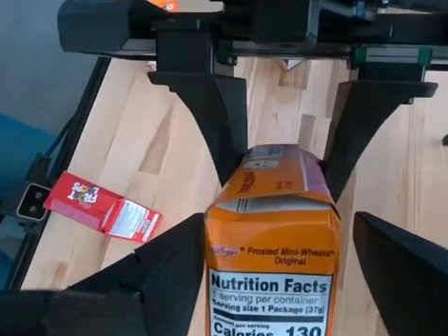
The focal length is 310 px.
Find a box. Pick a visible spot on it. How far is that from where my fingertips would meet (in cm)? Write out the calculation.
Where the fingertips would meet: pixel (285, 224), depth ≈ 10.9 cm
Box: pixel (100, 208), depth ≈ 29.5 cm
Forward = object depth − fingertip depth = 29.5 − 10.9 = 18.6 cm
Right of the fingertips ≈ -16.0 cm
Down from the fingertips ≈ 1.8 cm
Straight-line distance = √(forward² + right² + down²) = √(18.6² + (-16.0)² + 1.8²) = 24.6 cm
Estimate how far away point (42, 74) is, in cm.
146.1
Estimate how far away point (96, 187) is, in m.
0.303
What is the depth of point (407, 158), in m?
0.431
